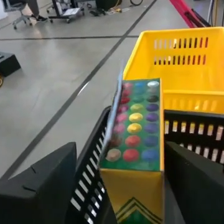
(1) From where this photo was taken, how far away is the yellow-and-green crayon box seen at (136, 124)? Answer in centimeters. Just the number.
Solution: 11.2
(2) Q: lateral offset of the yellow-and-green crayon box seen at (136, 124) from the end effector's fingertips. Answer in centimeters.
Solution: 0.8 to the right
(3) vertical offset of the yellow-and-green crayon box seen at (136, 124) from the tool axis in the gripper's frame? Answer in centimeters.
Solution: 1.1 up
